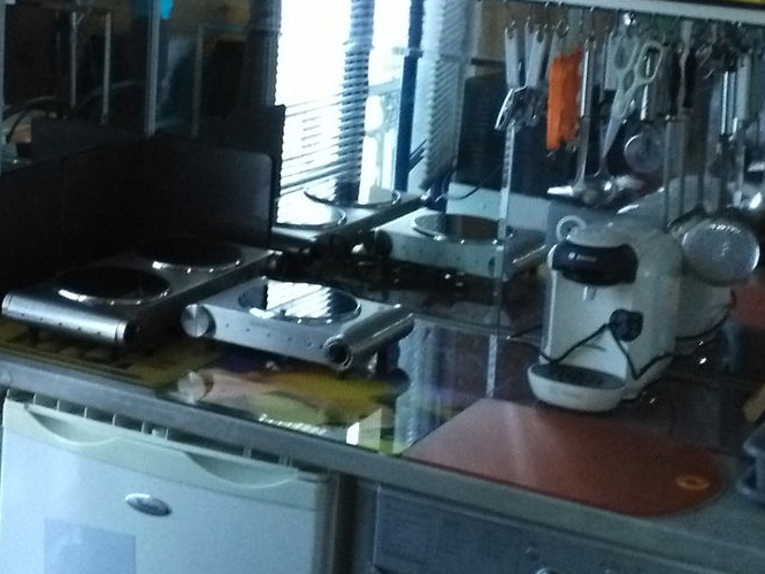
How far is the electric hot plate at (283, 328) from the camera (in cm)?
310.6
